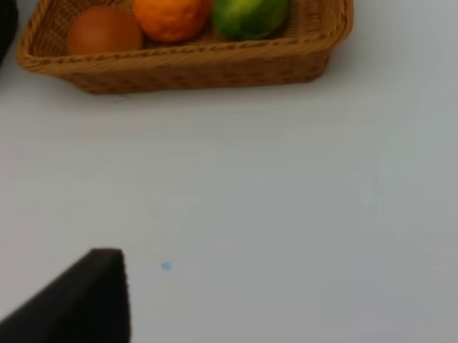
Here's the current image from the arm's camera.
State the lateral offset of the orange-tan basket @ (x=186, y=67) with respect to the gripper tips. In m, please. A rough figure will do. Use a full sentence.
Answer: The arm's lateral step to align the jaws with the orange-tan basket @ (x=186, y=67) is 0.09 meters to the left.
What forward advance puts the fingertips level with the orange-tan basket @ (x=186, y=67) (m)? A rough figure will do. Use a full sentence.
Answer: In the gripper's forward direction, the gap from the tips to the orange-tan basket @ (x=186, y=67) measures 0.39 meters.
